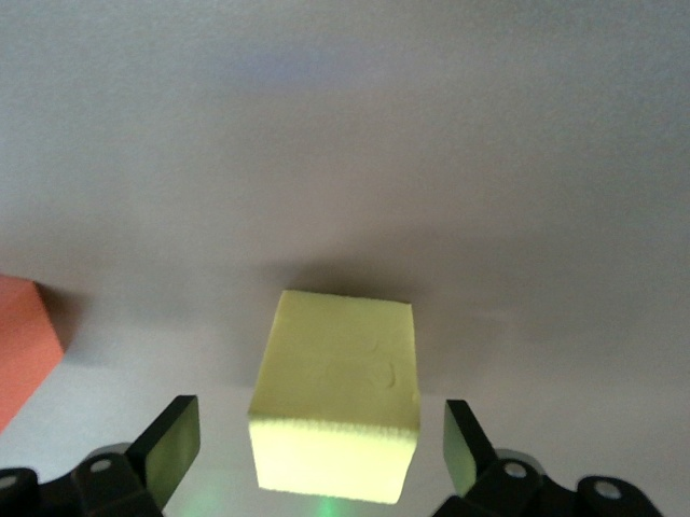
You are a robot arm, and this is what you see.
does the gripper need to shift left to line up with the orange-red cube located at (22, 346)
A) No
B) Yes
B)
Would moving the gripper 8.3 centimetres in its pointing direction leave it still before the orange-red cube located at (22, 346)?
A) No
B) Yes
A)
